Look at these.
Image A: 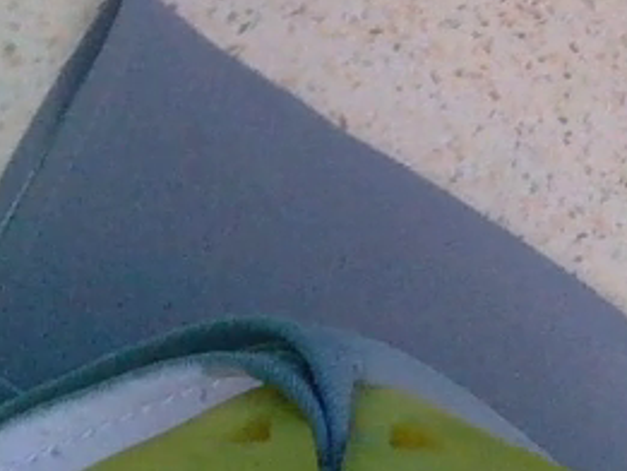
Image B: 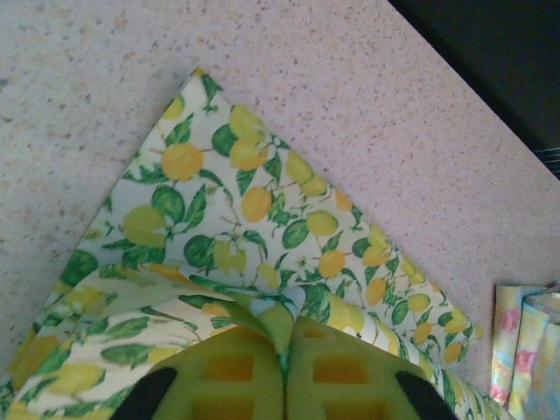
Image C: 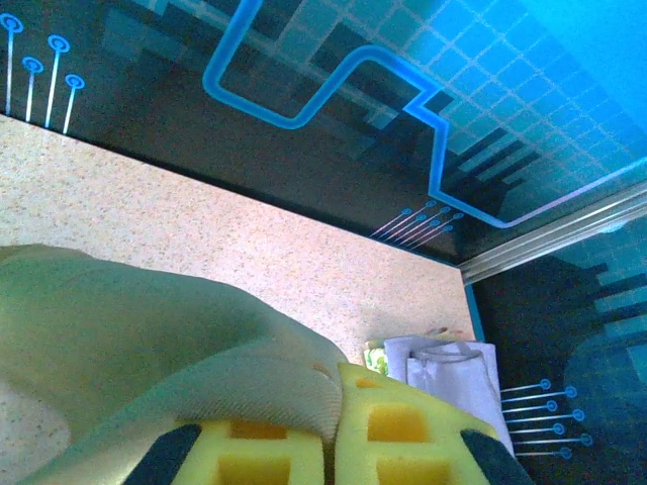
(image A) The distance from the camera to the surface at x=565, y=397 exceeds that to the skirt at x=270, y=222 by 3.9 centimetres.
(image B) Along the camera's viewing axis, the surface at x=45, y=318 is 16.3 centimetres out.
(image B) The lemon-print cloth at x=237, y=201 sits 21.6 centimetres from the camera.
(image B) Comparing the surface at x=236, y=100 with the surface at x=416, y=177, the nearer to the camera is the surface at x=236, y=100.
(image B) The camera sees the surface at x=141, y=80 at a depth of 18.6 centimetres.
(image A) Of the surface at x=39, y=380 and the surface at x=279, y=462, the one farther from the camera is the surface at x=39, y=380.
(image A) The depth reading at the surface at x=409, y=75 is 28.2 centimetres.
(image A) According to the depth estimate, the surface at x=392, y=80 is 28.0 centimetres from the camera.
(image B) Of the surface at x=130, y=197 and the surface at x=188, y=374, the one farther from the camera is the surface at x=130, y=197.
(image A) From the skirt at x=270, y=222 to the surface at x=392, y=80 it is 5.9 centimetres.
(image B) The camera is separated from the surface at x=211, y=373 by 6.8 centimetres.
